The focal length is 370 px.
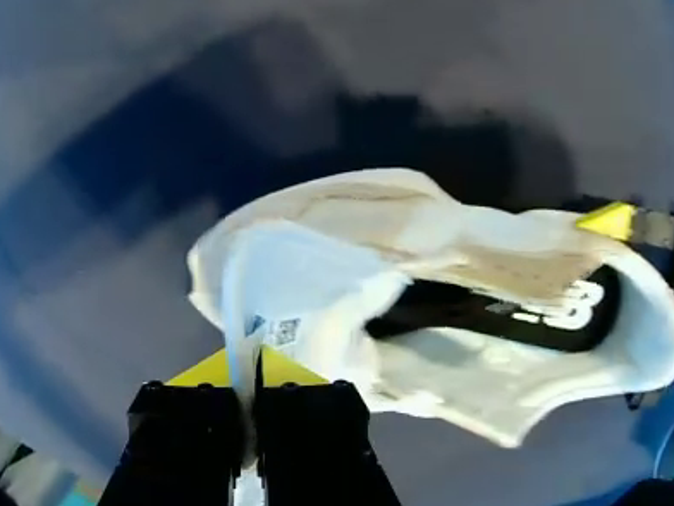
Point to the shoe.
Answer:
(475, 303)

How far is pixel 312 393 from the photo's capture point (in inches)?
3.57

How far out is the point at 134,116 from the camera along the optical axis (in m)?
0.211

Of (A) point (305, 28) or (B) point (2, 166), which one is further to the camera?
(B) point (2, 166)

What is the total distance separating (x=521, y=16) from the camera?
187 millimetres

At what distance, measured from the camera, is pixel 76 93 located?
0.673 ft

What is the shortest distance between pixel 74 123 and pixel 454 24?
0.285 m

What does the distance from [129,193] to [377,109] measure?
0.593 feet

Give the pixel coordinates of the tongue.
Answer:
(250,295)

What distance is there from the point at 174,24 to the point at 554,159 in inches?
10.89

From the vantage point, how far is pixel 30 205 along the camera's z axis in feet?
0.762

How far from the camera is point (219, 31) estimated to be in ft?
0.639

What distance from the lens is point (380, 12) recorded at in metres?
0.191

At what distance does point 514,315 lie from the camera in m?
0.198

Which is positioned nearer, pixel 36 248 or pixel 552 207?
pixel 552 207

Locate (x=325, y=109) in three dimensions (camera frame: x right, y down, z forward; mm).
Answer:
(-4, -86, 209)

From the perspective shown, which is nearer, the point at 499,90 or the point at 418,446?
the point at 499,90

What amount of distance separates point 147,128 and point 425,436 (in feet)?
1.063

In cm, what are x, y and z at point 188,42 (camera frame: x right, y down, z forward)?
(-9.3, -14.0, 19.6)
